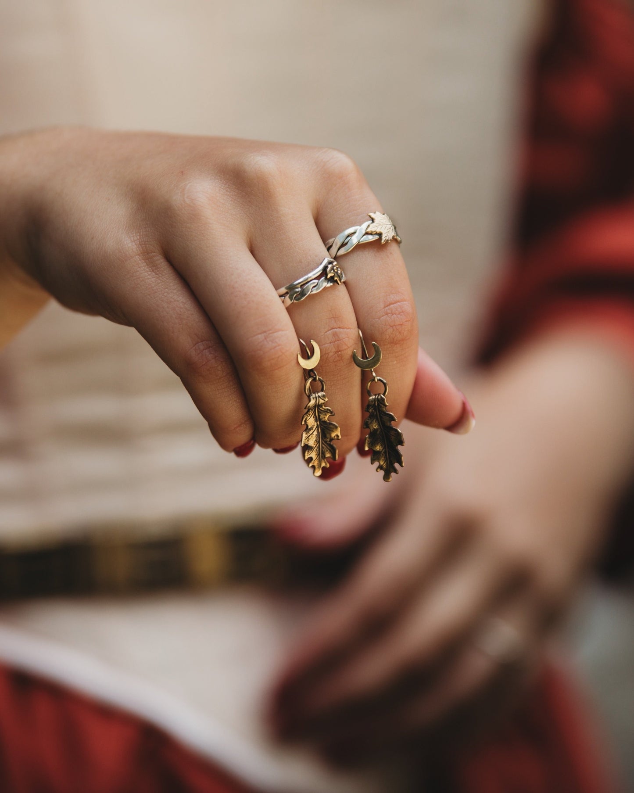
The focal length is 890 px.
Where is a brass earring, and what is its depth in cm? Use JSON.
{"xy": [379, 418], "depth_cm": 24.0}
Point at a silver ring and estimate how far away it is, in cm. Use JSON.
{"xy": [363, 235], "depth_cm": 23.4}
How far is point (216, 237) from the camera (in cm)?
22.6
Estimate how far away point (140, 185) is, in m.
0.234
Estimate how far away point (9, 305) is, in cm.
27.5
